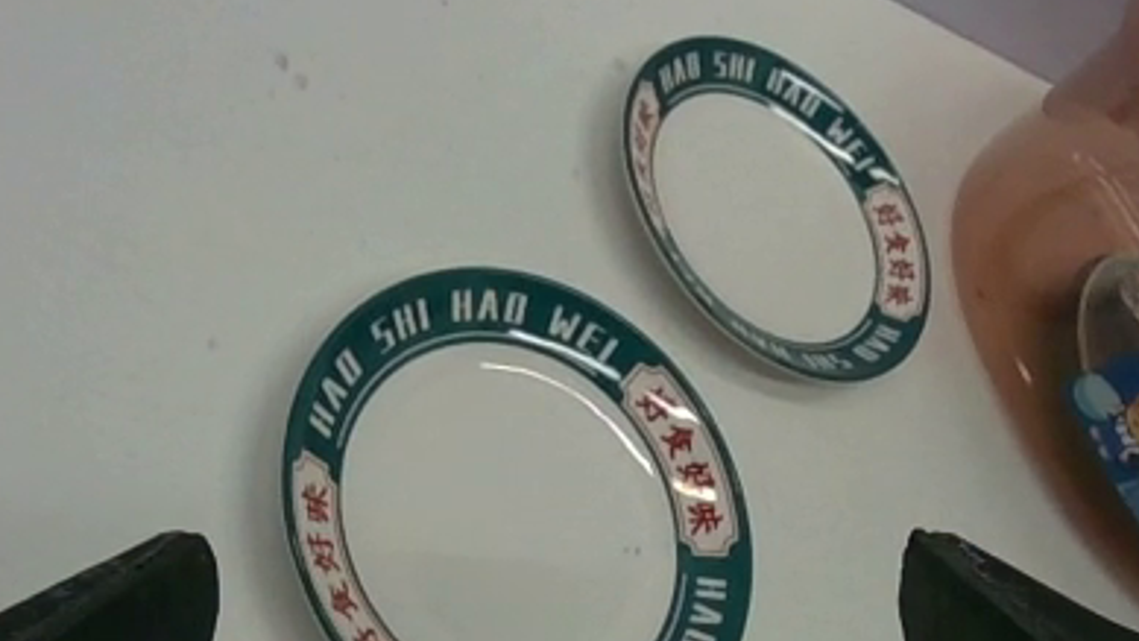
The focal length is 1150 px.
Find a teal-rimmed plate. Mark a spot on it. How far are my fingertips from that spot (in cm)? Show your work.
Where the fingertips would meet: pixel (554, 556), depth ~ 14.9 cm
Teal-rimmed plate: pixel (771, 197), depth ~ 59.6 cm
Forward = object depth - fingertip depth = 59.6 - 14.9 = 44.7 cm
Right of the fingertips ~ 9.6 cm
Down from the fingertips ~ -13.8 cm
Distance = sqrt(forward**2 + right**2 + down**2) = sqrt(44.7**2 + 9.6**2 + (-13.8)**2) = 47.8 cm
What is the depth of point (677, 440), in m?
0.486
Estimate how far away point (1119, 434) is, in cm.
58.5
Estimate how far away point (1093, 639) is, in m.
0.103
